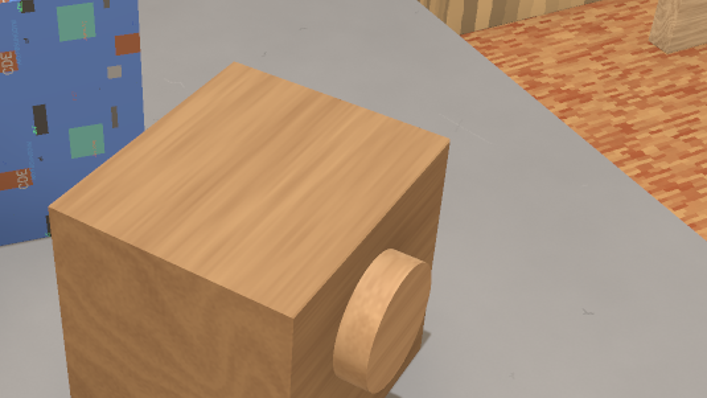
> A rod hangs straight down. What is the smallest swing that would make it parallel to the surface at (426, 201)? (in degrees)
0°
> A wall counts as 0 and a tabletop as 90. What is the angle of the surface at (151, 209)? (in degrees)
90°
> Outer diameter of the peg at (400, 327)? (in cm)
4 cm
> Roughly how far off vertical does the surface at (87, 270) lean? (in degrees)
0°
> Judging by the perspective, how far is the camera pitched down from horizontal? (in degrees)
38°
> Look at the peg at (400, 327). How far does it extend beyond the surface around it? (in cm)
1 cm
